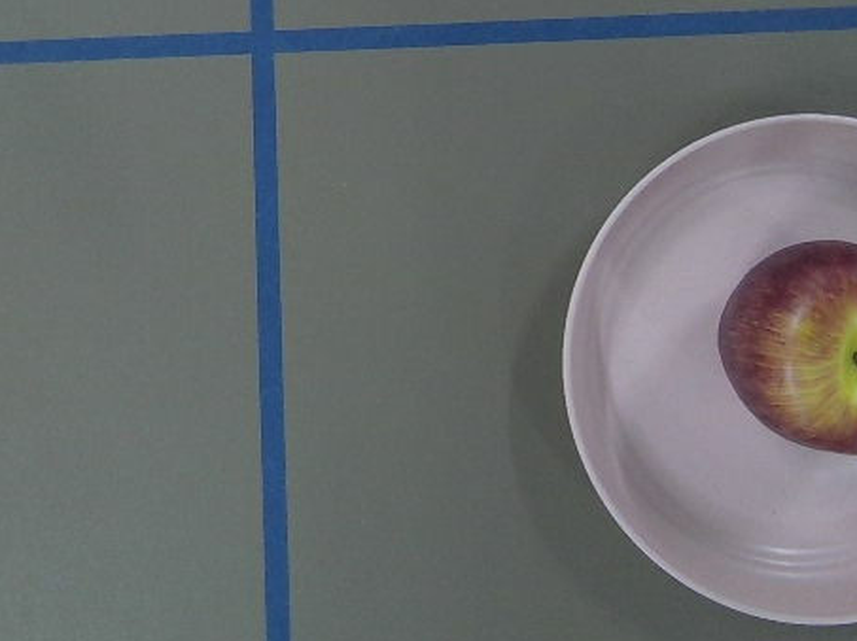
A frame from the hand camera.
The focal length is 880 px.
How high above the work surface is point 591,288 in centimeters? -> 1.9 cm
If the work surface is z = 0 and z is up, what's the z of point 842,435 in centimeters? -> 6.8 cm
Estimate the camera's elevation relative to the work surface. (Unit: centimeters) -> 38.0 cm
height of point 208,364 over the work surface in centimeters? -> 0.0 cm
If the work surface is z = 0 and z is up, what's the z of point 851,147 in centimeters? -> 1.8 cm
